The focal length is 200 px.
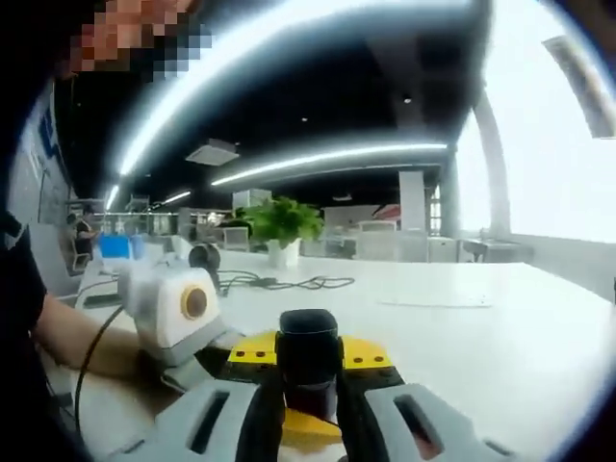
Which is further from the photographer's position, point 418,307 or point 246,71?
point 246,71

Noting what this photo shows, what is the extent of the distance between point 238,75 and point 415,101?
2.349 meters

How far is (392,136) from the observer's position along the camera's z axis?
3157 millimetres

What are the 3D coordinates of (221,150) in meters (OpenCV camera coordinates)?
(-1.792, -1.623, 3.287)

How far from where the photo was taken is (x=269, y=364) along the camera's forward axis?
7.2cm

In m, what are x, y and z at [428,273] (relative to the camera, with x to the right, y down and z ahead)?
(0.411, 0.136, 0.665)

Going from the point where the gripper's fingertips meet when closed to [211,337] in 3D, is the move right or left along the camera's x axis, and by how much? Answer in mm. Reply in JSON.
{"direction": "left", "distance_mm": 105}

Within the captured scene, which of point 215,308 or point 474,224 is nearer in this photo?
point 215,308

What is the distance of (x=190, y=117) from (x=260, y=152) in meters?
1.720

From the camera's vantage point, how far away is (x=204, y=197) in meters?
4.785

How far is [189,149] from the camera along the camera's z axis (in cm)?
321.2

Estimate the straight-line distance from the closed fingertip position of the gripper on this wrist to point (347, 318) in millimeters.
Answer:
273

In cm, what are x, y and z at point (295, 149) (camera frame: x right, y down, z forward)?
(-44.4, -173.9, 378.9)

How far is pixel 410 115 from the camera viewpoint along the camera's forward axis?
2482mm

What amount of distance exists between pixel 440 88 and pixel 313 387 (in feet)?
10.043

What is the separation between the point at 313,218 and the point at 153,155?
434.6cm

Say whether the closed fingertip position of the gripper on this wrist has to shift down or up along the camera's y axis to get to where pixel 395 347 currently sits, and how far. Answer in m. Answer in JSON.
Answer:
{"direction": "down", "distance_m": 0.106}

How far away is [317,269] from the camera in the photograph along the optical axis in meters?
0.841

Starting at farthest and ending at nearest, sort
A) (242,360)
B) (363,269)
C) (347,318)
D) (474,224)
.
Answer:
1. (474,224)
2. (363,269)
3. (347,318)
4. (242,360)

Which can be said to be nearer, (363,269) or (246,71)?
(363,269)

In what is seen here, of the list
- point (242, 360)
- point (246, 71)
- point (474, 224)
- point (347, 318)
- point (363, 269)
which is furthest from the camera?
point (474, 224)

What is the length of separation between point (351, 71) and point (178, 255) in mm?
2456

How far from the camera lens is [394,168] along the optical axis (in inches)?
174.56

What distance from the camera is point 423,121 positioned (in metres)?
2.592

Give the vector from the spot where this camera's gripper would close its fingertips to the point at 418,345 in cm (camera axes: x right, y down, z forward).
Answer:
(13.8, 10.4, 11.6)

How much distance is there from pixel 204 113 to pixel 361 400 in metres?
3.392

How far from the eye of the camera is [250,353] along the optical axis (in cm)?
7.8
